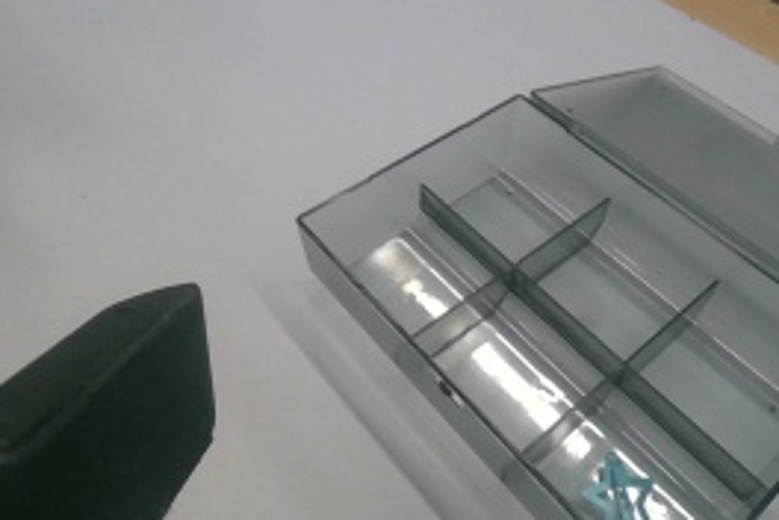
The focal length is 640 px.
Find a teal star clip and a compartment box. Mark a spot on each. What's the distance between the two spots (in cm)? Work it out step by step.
Teal star clip: pixel (627, 518), depth: about 22.1 cm
Compartment box: pixel (588, 261), depth: about 28.8 cm
Offset in the image plane: about 8.9 cm
Depth offset = 28.8 - 22.1 = 6.7 cm
Total distance = sqrt(offset in the image plane^2 + depth offset^2) = sqrt(8.9^2 + 6.7^2) = 11.1 cm
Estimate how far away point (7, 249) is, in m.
0.29
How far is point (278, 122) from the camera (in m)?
0.34
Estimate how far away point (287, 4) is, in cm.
41.5
